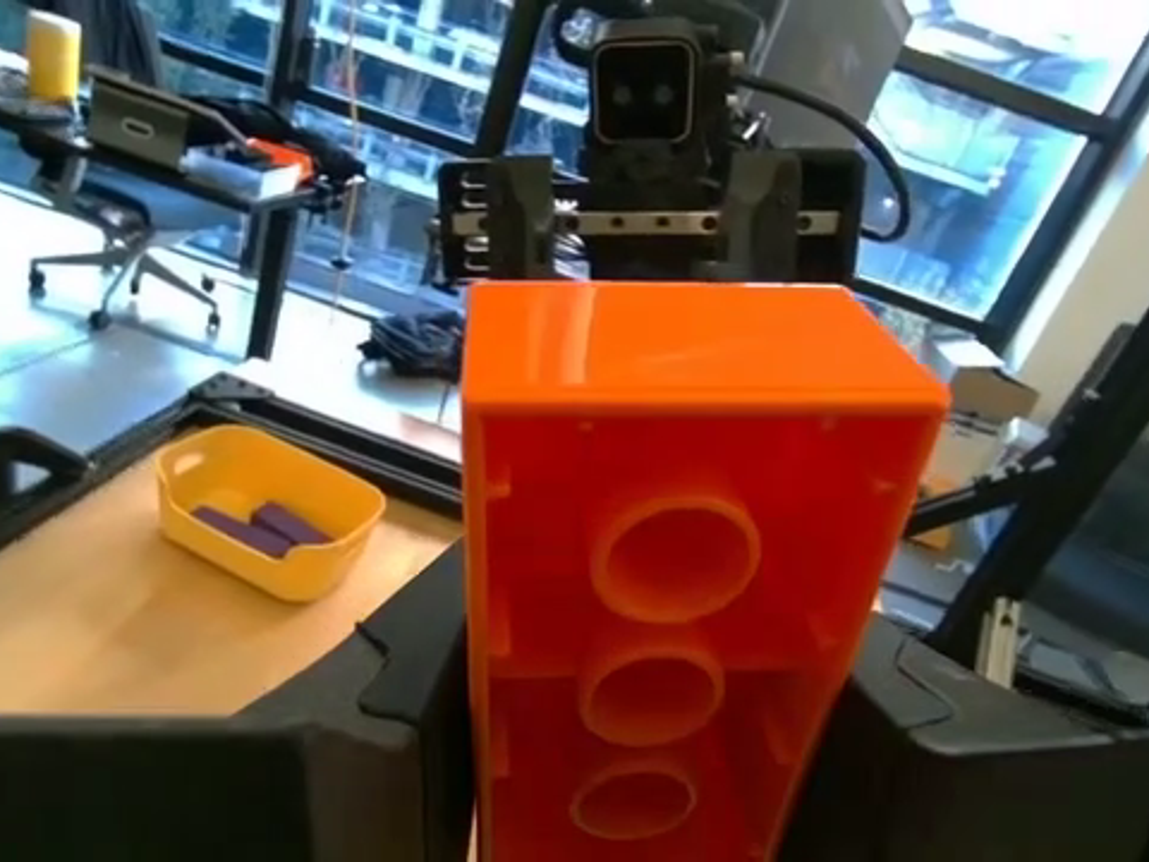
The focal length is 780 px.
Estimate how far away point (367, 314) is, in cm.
339.2
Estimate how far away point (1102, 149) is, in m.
2.95
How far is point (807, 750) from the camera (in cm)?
7.1
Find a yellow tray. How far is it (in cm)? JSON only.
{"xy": [228, 468], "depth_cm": 60.9}
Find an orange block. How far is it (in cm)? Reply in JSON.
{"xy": [702, 417], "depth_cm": 5.7}
